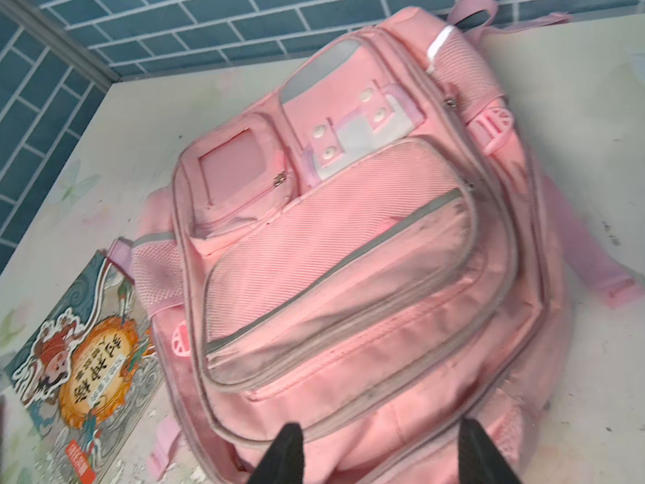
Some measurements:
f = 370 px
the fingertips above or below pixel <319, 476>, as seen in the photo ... above
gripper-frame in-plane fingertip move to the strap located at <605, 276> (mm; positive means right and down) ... [180, 69]
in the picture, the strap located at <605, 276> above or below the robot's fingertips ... above
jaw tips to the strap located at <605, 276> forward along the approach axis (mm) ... 173
